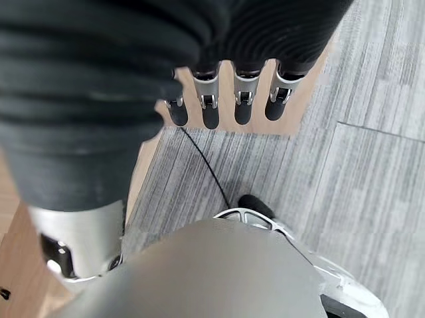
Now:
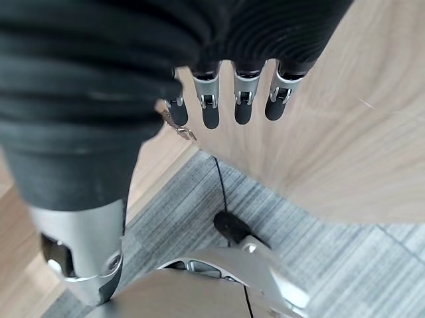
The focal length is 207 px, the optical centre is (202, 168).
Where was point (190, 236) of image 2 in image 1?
[188, 205]
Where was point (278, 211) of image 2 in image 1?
[252, 149]
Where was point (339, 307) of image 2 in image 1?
[337, 203]
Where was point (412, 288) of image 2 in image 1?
[390, 161]
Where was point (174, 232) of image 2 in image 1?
[173, 208]
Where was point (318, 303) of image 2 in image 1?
[318, 209]
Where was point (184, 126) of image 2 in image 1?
hidden
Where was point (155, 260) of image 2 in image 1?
hidden
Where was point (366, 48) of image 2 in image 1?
out of view
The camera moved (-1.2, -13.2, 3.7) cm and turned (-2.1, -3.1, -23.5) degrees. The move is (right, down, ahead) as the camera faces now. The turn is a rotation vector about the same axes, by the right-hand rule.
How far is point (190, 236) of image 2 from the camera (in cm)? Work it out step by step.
Match in image 1: (188, 205)
Lens distortion: small
Corrected for the turn = (188, 205) rotated by (2.1, 3.1, 23.5) degrees = (187, 191)
Parallax in y = 191 - 236 = -45 px
Pixels from centre = 191 - 168 = 23 px
Depth = (focal length * move down - pixels from centre * move ahead) / parallax = (207 * (-13.2) - 23 * 3.7) / (-45) = (-2732.4 - 85.1) / (-45) = -2817.5 / (-45) = 62.6 cm
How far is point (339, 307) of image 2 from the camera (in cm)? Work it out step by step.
Match in image 1: (337, 203)
Lens distortion: small
Corrected for the turn = (337, 203) rotated by (2.1, 3.1, 23.5) degrees = (327, 251)
Parallax in y = 251 - 307 = -56 px
Pixels from centre = 251 - 168 = 83 px
Depth = (focal length * move down - pixels from centre * move ahead) / parallax = (207 * (-13.2) - 83 * 3.7) / (-56) = (-2732.4 - 307.1) / (-56) = -3039.5 / (-56) = 54.3 cm
